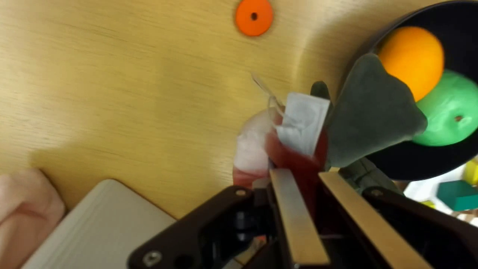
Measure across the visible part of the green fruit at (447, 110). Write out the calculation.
True size ≈ 7.5 cm
Opposite edges: (443, 145), (452, 71)
Apparent size = √((452 - 443)² + (145 - 71)²) = 75 px
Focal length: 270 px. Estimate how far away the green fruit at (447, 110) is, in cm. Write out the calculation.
Distance = focal length × true size / apparent size = 270 × 7.5 / 75 = 27.0 cm
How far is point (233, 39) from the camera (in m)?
0.283
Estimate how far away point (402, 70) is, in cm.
24.9
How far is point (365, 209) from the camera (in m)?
0.095
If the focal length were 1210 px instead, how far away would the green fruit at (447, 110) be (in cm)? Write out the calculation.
Distance = focal length × true size / apparent size = 1210 × 7.5 / 75 = 121.0 cm
